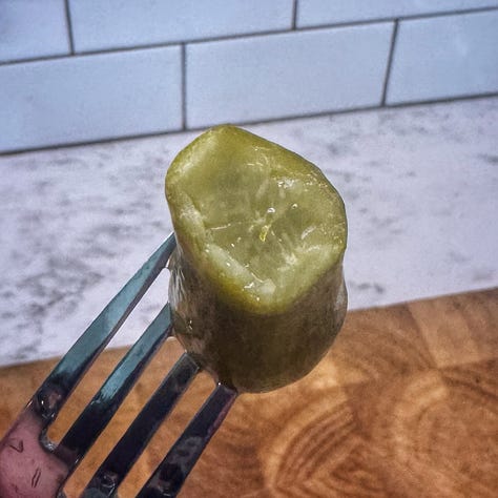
What's the z-distance of the white subway tile seen at (x=287, y=74) from the camera?
[1] 1.792 m
[2] 0.665 m
[3] 1.091 m
-> 3
The surface at (x=477, y=327) is less than 1.9 m from camera, true?
[1] No
[2] Yes
-> 2
depth from camera for the surface at (x=469, y=215)
[1] 0.514 m
[2] 4.192 m
[3] 2.083 m
[4] 1.035 m
-> 4
How much distance separates the camera from the surface at (x=36, y=80)?
[1] 1.031 m
[2] 4.043 m
[3] 2.041 m
[4] 0.520 m
-> 1
What's the distance from my viewpoint to the surface at (x=133, y=245)?
[1] 1.665 m
[2] 0.995 m
-> 2
